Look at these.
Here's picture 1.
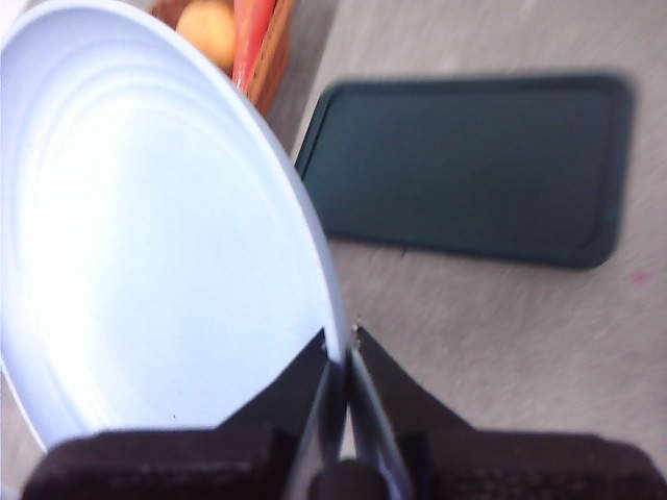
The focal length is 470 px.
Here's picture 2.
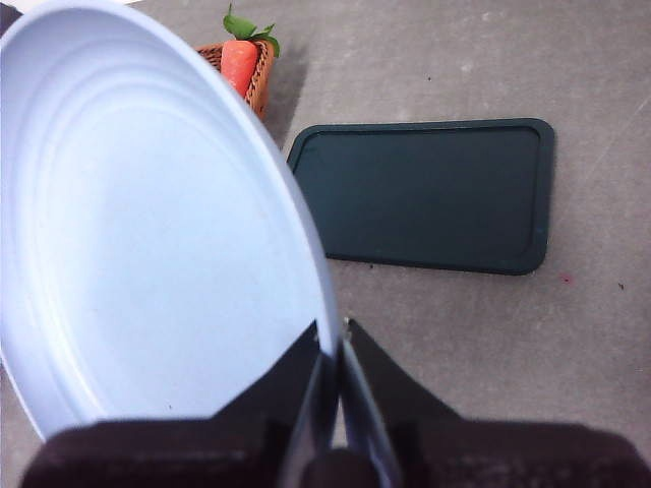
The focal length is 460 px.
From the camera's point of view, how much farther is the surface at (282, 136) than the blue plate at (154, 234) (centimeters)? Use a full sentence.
The distance from the camera to the surface at (282, 136) exceeds that to the blue plate at (154, 234) by 37.3 centimeters.
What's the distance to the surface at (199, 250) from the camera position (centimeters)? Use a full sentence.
The surface at (199, 250) has a depth from the camera of 16.9 centimeters.
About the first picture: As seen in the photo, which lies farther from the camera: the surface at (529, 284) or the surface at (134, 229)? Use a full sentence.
Between the surface at (529, 284) and the surface at (134, 229), the object deeper in the scene is the surface at (529, 284).
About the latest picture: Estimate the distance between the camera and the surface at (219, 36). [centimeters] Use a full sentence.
The distance from the camera to the surface at (219, 36) is 71.2 centimeters.
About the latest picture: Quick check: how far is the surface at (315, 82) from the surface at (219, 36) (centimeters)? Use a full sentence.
The surface at (219, 36) lies at a distance from the surface at (315, 82) of about 23.3 centimeters.
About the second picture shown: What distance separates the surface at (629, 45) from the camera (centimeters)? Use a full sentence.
Relative to the camera, the surface at (629, 45) sits at a depth of 45.8 centimeters.
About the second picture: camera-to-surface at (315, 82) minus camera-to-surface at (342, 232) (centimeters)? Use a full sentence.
The front-to-back separation from the surface at (342, 232) back to the surface at (315, 82) is 13.3 centimeters.
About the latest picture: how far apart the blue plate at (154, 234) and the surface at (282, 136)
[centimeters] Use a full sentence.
Measured in 3D, the distance from the blue plate at (154, 234) to the surface at (282, 136) is 39.3 centimeters.
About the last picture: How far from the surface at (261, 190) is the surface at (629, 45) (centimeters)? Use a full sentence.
The straight-line distance between the surface at (629, 45) and the surface at (261, 190) is 48.0 centimeters.
